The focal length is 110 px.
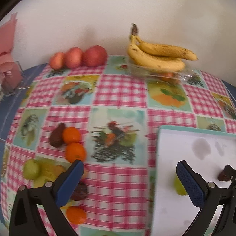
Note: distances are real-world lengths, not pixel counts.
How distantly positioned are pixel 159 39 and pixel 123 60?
0.498 feet

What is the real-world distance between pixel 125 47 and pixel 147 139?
0.331 m

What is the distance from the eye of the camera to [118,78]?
0.296 m

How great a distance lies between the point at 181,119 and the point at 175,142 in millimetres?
58

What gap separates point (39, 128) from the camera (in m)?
0.226

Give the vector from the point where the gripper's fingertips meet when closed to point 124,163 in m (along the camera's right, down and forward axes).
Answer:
(-0.001, 0.034, 0.057)

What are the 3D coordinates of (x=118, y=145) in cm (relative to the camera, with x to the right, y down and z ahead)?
(0.1, 5.1, 20.1)

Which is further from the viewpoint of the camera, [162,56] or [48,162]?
[162,56]

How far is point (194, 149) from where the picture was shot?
18.5cm

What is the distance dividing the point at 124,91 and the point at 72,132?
15.1 centimetres

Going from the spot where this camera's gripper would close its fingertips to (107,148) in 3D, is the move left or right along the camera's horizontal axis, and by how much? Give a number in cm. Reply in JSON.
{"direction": "left", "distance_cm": 3.3}

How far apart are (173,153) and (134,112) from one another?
114mm

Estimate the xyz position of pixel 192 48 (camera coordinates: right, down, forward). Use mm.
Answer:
(265, -270, 283)

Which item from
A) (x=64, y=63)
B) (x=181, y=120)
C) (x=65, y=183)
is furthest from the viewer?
(x=64, y=63)

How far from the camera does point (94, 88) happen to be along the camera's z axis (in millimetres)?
273

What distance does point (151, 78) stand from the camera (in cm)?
29.0

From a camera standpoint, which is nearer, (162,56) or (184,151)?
(184,151)

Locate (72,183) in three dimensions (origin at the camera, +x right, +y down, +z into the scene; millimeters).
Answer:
(-41, 55, 79)

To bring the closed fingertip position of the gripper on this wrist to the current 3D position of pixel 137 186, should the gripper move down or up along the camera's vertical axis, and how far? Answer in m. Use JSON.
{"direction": "down", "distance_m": 0.070}

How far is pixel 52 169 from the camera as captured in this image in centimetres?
17.9

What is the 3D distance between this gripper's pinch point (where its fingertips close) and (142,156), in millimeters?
74

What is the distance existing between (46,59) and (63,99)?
0.327 metres

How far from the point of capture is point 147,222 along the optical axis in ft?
0.404

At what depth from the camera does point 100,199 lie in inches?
5.97

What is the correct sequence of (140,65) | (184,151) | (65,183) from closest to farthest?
(65,183) → (184,151) → (140,65)

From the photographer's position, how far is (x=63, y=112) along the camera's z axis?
244mm

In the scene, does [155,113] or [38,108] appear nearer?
[155,113]
